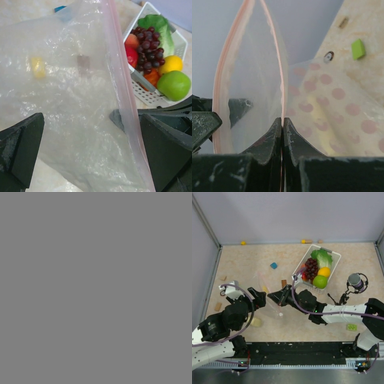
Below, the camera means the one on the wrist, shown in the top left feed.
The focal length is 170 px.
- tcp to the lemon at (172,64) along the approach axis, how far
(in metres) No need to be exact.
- 0.29 m
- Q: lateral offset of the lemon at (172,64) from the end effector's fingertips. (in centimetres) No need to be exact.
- right by 22 cm
